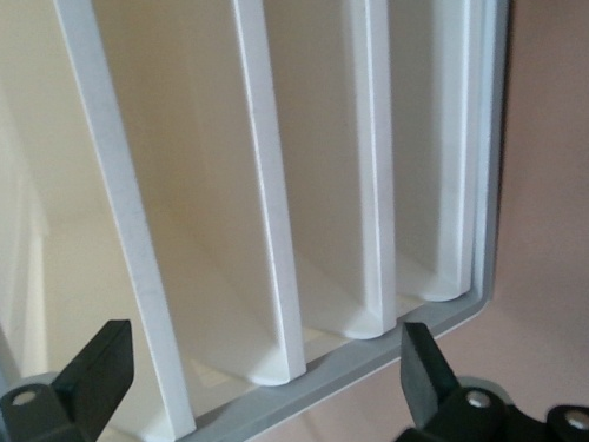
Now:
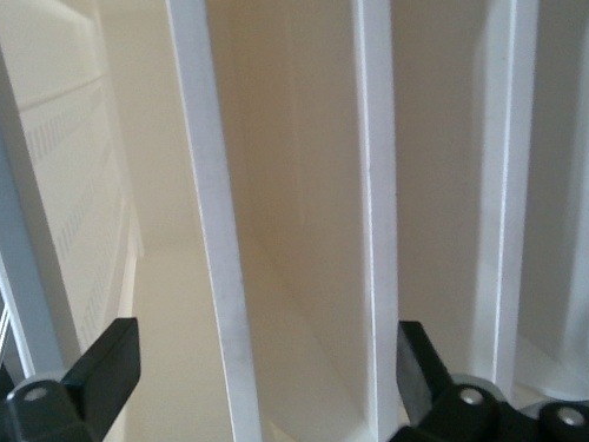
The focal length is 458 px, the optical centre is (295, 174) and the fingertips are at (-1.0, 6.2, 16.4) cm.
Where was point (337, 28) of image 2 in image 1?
out of view
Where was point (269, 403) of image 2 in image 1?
[189, 346]
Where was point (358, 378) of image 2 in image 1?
[266, 306]
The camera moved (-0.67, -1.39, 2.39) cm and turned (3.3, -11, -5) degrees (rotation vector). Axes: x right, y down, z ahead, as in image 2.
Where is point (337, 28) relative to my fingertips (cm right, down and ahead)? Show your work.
In image 1: out of view, so can't triangulate
Estimated depth ≈ 18.8 cm
Right of the camera = (x - centre x) × depth / focal length = (337 - 295) × 18.8 / 458 = 1.7 cm
Down from the camera = (y - centre y) × depth / focal length = (28 - 174) × 18.8 / 458 = -6.0 cm
From the fingertips = (right, down, depth) - fingertips = (1.7, -6.0, 18.8) - (-1.0, 6.2, 16.4) = (2.7, -12.2, 2.4) cm
Between the fingers? no
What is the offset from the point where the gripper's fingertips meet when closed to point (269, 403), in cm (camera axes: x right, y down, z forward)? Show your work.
In image 1: (189, 346)
Lens distortion: small
With the camera's turn undone = (189, 346) rotated by (-3.3, 11, 5) degrees = (262, 365)
Parallax in y = 365 - 403 = -38 px
Pixels from centre = 365 - 174 = 191 px
Depth = (focal length × move down - pixels from centre × move ahead) / parallax = (458 × (-1.39) - 191 × 2.39) / (-38) = (-636.62 - 456.49) / (-38) = -1093.11 / (-38) = 28.8 cm
Right of the camera ≈ -1.7 cm
Down from the camera ≈ 14.6 cm
From the fingertips = (right, down, depth) - fingertips = (-1.7, 14.6, 28.8) - (-1.0, 6.2, 16.4) = (-0.7, 8.4, 12.4) cm
Between the fingers? no
